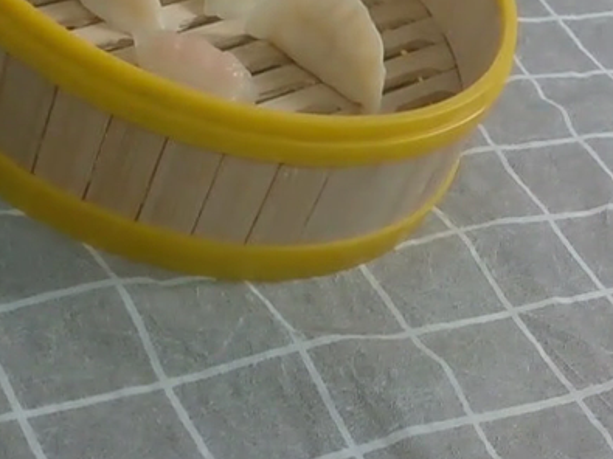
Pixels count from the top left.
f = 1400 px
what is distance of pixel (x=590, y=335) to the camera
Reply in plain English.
It's 0.511 m away.
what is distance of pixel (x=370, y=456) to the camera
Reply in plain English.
It's 0.431 m away.
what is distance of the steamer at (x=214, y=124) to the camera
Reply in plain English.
It's 0.420 m away.
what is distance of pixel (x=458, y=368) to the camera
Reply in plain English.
It's 0.473 m away.
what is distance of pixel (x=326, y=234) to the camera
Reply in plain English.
It's 0.466 m away.
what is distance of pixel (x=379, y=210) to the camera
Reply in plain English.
It's 0.474 m away.
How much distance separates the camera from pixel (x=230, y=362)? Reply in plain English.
I'd estimate 0.437 m.
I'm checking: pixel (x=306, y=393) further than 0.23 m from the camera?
yes
